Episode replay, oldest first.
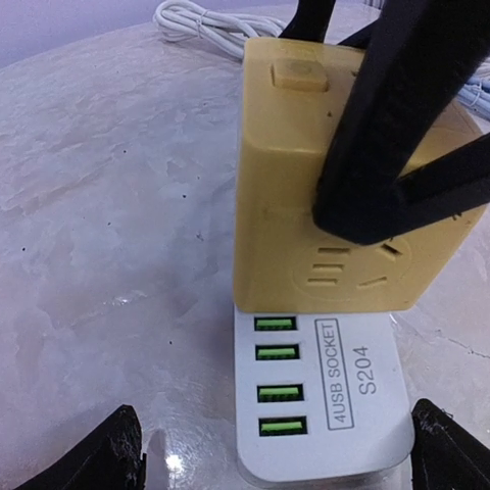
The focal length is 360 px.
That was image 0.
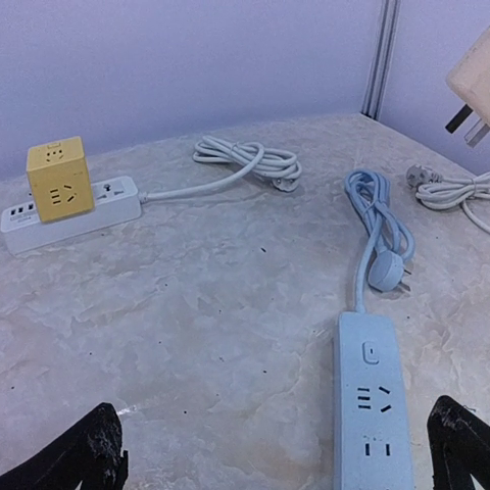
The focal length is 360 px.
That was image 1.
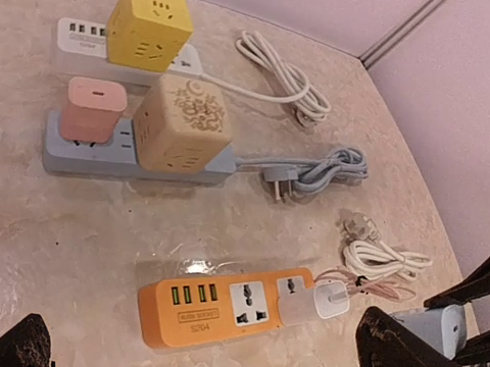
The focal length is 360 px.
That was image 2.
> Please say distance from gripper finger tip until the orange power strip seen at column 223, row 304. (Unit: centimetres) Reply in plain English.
Around 16.9 centimetres to the orange power strip seen at column 223, row 304.
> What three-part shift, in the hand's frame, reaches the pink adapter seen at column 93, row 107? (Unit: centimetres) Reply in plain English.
About 7.1 centimetres to the left, 1.3 centimetres up and 16.4 centimetres forward.
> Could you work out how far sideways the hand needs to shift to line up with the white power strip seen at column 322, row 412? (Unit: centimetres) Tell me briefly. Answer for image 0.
About 1.3 centimetres to the right.
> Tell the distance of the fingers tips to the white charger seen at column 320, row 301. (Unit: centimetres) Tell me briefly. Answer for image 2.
18.6 centimetres away.
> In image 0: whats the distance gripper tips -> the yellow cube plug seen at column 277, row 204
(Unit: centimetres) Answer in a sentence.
The fingertips are 6.3 centimetres from the yellow cube plug seen at column 277, row 204.
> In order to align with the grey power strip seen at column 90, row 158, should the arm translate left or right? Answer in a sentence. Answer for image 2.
Pretty sure it's left.
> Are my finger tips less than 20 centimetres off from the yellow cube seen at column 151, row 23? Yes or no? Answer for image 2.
no
